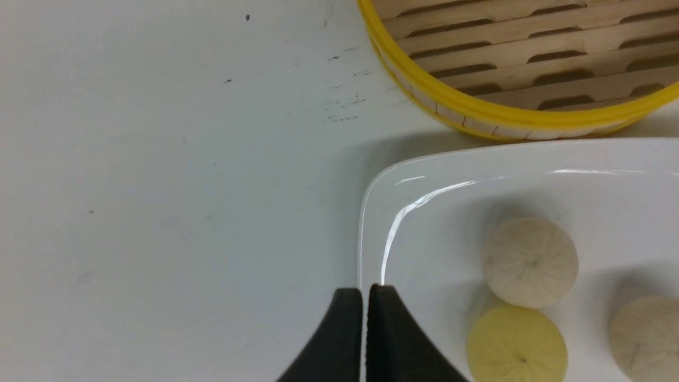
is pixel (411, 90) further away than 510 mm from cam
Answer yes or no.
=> No.
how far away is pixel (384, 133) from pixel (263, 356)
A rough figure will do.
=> 179 mm.
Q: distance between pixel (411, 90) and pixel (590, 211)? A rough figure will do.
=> 134 mm.
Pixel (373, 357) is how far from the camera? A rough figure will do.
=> 99 mm.
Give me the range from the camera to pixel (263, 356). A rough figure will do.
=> 340 mm.
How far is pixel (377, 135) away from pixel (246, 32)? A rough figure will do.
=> 126 mm.
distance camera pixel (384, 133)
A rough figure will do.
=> 332 mm.
